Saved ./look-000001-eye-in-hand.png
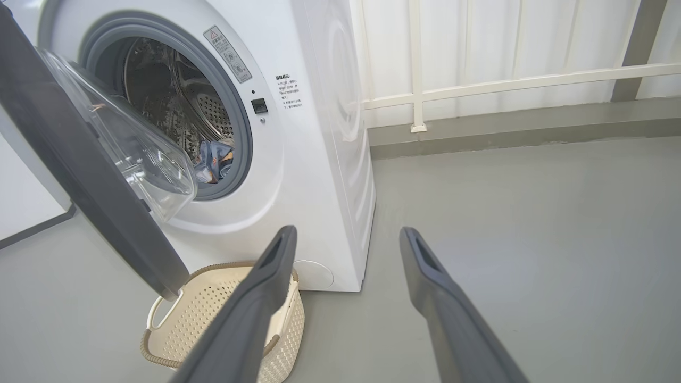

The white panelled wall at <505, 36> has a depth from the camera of 0.91 meters.
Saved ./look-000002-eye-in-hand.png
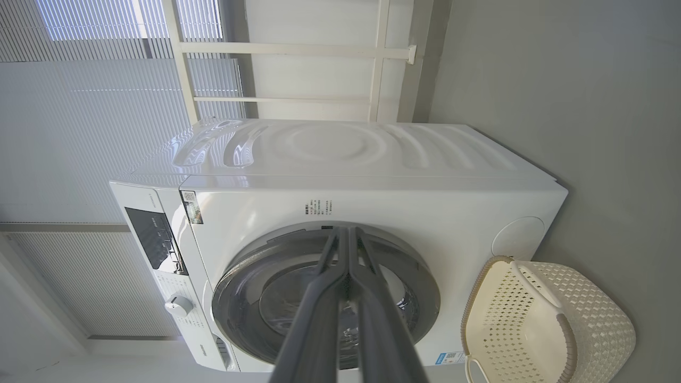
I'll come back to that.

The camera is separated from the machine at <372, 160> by 0.51 meters.
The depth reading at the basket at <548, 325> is 0.52 meters.
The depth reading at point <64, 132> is 1.08 meters.
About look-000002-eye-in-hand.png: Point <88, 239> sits 1.34 meters from the camera.
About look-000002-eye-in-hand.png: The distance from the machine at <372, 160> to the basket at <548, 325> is 0.50 meters.
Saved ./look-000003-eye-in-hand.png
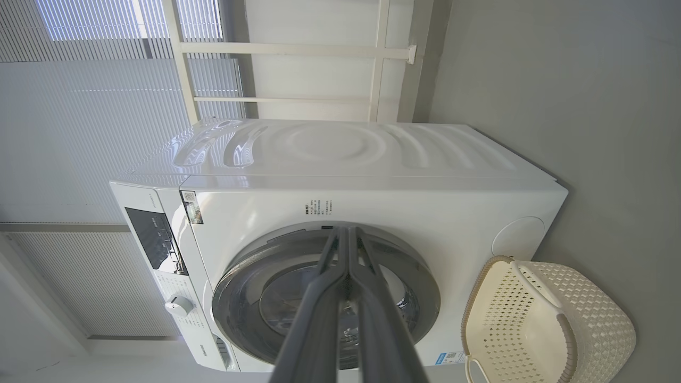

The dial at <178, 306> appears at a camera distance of 0.54 meters.
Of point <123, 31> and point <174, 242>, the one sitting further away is point <123, 31>.
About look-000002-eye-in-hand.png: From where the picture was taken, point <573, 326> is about 0.32 meters away.
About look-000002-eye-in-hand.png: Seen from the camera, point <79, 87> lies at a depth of 1.00 meters.
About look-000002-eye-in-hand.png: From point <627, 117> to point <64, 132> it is 1.77 meters.
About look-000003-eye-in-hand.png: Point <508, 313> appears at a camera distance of 0.55 meters.
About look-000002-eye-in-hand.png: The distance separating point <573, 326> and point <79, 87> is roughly 1.62 meters.
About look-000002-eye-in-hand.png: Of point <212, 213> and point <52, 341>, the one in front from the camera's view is point <212, 213>.
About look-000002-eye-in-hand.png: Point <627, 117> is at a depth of 0.36 meters.
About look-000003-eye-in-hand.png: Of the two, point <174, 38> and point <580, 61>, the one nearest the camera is point <580, 61>.
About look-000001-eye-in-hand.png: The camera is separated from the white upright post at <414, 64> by 0.95 meters.
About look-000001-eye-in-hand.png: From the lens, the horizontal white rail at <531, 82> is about 0.95 meters away.
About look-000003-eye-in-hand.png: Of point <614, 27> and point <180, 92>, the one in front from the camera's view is point <614, 27>.
